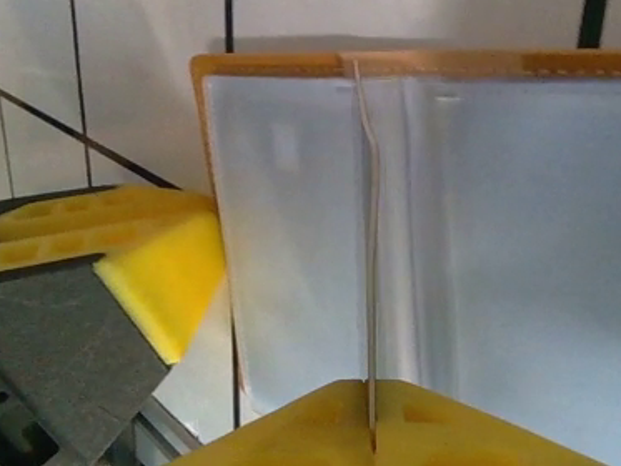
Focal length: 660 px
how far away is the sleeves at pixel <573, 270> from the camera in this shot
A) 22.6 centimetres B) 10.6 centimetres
B
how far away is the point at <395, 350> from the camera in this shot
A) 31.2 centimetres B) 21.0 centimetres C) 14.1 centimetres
C
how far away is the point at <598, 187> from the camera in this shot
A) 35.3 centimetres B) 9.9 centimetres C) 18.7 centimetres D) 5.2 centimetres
B
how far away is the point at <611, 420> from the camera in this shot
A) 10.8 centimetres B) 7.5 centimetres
A
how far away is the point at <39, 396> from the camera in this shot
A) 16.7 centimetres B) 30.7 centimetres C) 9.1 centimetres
A
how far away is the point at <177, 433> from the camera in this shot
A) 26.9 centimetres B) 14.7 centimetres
A
